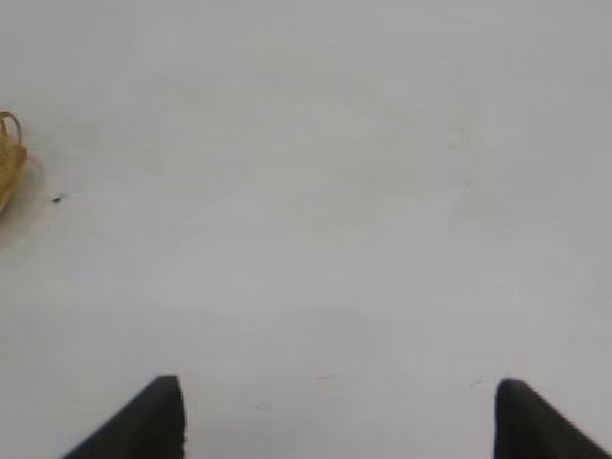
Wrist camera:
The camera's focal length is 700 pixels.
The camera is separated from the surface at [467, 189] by 17.5 in.
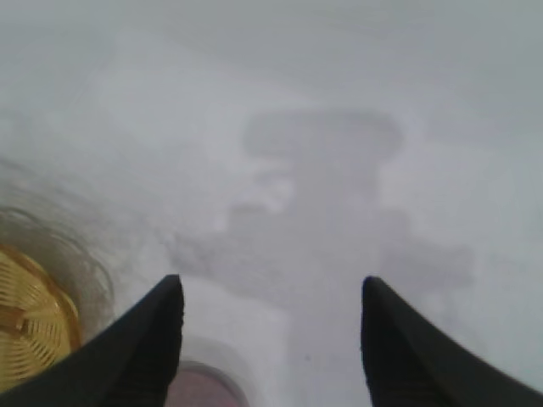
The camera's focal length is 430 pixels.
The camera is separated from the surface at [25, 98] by 10.7 in.
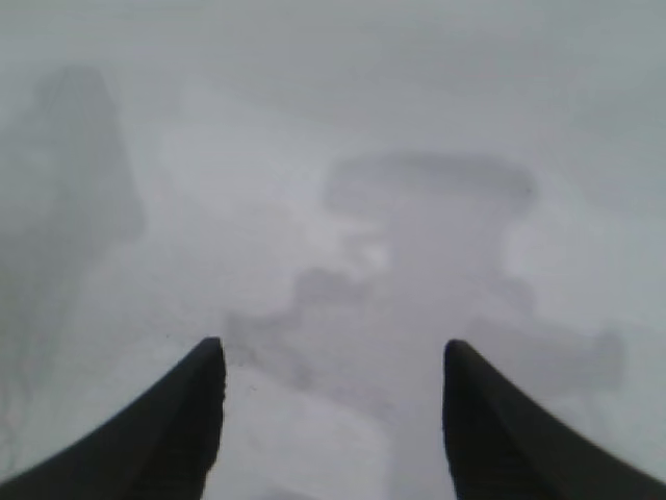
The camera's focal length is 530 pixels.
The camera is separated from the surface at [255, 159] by 9.9 in.
